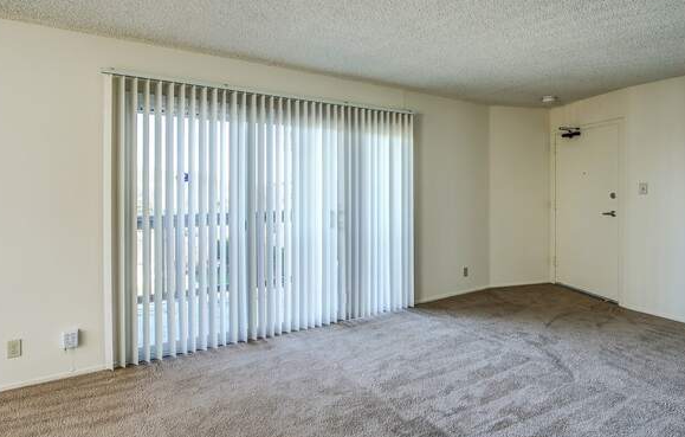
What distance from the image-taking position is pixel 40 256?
9.67 feet

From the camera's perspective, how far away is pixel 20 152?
2.88m

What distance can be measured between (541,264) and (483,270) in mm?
976

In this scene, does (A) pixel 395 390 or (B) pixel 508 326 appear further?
(B) pixel 508 326

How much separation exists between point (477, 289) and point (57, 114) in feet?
15.6

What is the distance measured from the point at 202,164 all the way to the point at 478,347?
267cm

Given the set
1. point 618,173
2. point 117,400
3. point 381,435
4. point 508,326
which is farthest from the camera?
point 618,173

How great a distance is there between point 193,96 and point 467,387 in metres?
2.92

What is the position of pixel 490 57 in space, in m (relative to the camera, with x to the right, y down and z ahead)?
(1.23, -1.34, 3.61)

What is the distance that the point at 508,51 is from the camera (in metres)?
3.46

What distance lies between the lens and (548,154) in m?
5.90

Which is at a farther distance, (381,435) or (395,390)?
(395,390)

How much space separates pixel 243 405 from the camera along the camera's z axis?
259 centimetres

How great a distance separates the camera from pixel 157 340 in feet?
10.8

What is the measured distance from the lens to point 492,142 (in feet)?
18.5

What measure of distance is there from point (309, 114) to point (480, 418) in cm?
286

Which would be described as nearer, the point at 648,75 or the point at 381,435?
the point at 381,435

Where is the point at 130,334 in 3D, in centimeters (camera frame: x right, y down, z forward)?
(-158, 87, 324)

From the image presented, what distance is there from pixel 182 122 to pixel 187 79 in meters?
0.34

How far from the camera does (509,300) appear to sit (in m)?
5.03

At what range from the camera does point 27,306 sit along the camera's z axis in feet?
9.56

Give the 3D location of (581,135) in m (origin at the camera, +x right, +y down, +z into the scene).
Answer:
(3.00, -1.04, 5.40)

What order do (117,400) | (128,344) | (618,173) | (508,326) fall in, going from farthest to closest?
(618,173) > (508,326) > (128,344) > (117,400)
